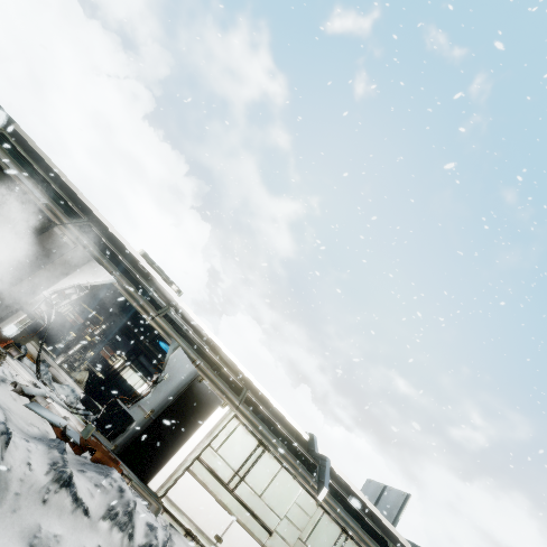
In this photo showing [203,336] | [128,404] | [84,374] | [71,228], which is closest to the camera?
[128,404]

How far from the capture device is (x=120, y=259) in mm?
11786

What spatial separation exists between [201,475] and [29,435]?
181 inches

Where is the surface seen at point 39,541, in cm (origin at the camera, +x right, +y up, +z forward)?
(-288, -332, 447)

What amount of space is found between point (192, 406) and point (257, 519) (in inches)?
137

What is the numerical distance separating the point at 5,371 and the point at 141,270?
5677mm

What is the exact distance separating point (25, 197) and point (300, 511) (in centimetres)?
1137

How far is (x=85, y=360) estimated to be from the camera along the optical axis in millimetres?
15275

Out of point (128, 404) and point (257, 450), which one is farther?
point (257, 450)

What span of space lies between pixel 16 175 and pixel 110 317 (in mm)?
8115

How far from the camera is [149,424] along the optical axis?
9.31 meters

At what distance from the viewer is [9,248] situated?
934 cm

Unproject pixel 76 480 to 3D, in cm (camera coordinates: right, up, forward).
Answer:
(-302, -319, 556)

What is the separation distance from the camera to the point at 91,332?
15.6m

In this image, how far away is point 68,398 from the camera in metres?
9.20

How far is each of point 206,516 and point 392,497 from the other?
13.2 m

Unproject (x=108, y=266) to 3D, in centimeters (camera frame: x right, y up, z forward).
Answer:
(-475, 18, 1053)

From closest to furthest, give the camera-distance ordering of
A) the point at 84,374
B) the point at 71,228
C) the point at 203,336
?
the point at 71,228 → the point at 203,336 → the point at 84,374

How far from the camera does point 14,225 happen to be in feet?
31.0

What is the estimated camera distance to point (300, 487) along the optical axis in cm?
1015

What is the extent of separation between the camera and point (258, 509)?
959 cm

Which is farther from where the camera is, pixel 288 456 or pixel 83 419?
pixel 288 456

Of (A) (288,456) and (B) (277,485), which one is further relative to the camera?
(A) (288,456)
